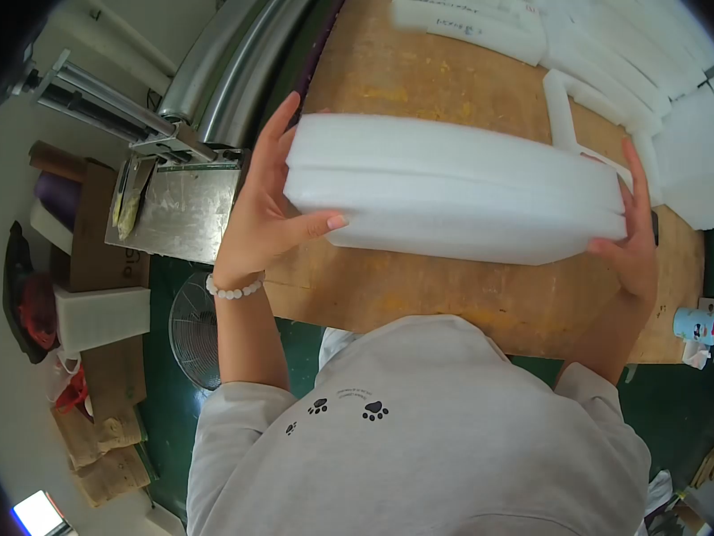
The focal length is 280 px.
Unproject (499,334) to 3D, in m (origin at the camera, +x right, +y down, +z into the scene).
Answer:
(0.214, 0.098, 0.363)

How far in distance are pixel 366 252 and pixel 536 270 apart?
0.864 feet

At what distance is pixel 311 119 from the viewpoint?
7.58 inches

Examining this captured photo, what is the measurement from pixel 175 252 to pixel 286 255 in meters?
0.166

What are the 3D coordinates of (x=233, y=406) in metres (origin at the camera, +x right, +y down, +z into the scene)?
(-0.135, 0.146, 0.245)

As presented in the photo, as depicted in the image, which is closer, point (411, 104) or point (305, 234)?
point (305, 234)

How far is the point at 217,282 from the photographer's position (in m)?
0.231

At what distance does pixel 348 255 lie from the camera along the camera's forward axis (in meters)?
0.386

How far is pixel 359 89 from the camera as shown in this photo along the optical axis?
39.0 cm

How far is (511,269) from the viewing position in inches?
14.06

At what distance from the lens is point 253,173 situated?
7.99 inches

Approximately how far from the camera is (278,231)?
0.689ft

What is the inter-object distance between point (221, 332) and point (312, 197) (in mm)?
177

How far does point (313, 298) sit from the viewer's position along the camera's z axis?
0.388 meters

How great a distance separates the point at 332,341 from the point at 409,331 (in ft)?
0.626

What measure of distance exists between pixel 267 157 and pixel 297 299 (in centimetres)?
23.5

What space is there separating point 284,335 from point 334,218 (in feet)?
3.157

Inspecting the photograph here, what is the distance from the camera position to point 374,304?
381mm

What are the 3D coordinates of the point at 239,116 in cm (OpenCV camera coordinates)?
(-17.6, -22.7, 33.7)
